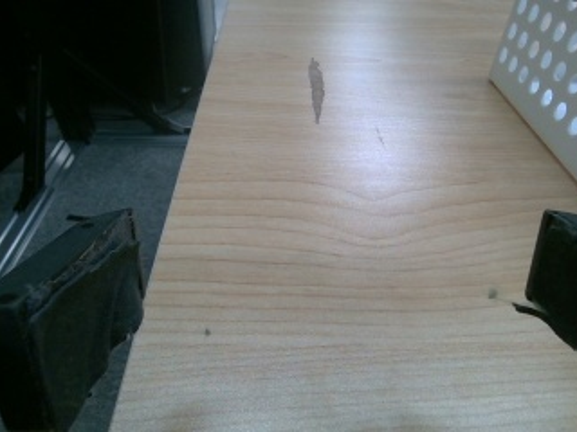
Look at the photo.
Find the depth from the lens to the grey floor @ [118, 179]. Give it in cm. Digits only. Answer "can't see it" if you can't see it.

107.9

